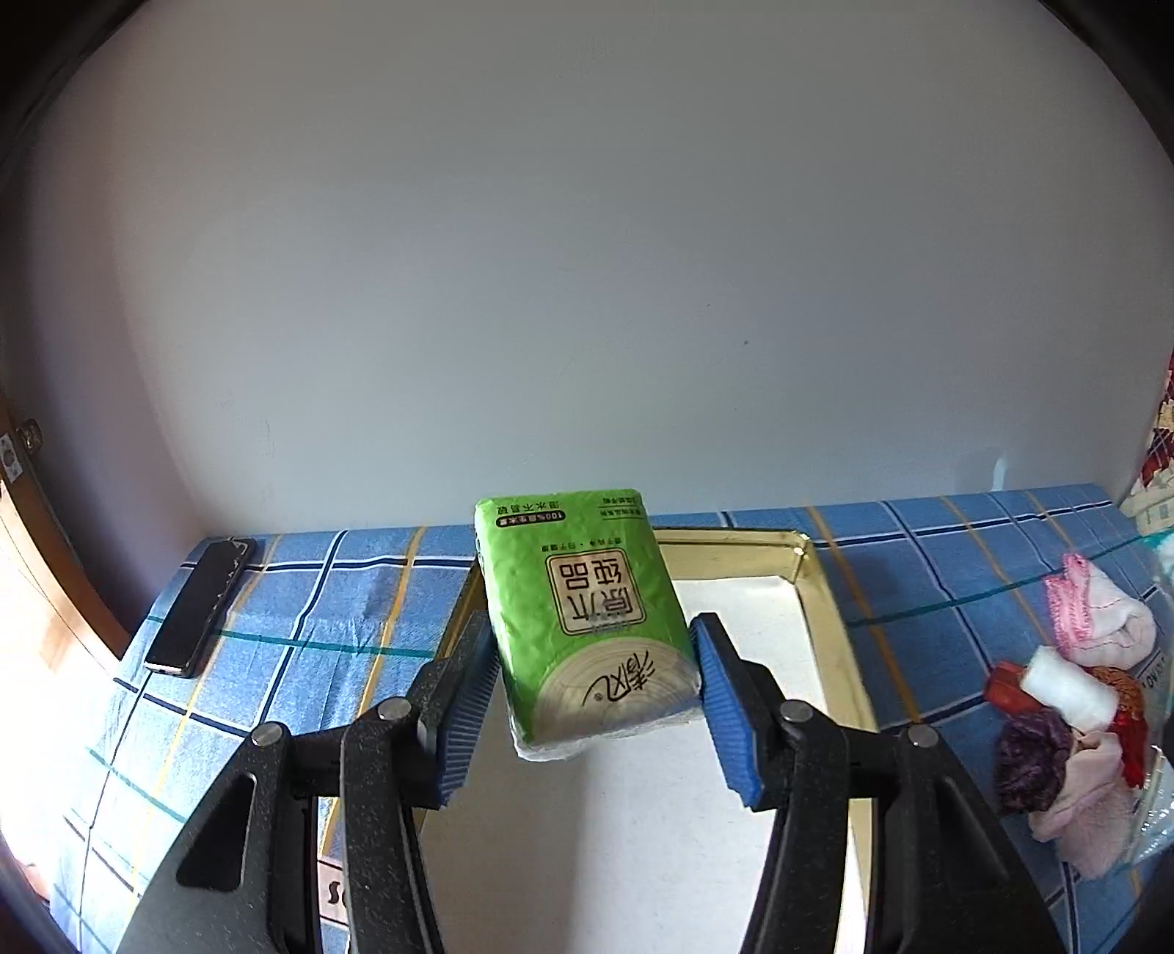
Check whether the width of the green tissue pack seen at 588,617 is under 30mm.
No.
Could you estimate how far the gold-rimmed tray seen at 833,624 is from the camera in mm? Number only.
195
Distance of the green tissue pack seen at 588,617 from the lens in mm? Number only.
95
